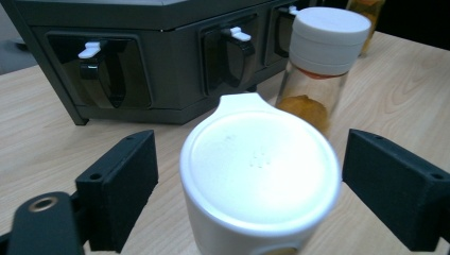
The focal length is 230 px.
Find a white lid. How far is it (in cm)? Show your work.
Position in the image: (330, 29)
Edge pixels: (292, 35), (361, 46)
Apparent size = sqrt((361 - 292)**2 + (46 - 35)**2) = 70 px
Physical size ~ 6.0 cm
Depth = focal length * physical size / apparent size = 230 * 6.0 / 70 = 19.7 cm
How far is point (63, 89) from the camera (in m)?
0.277
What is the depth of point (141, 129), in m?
0.322
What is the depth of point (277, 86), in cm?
39.7
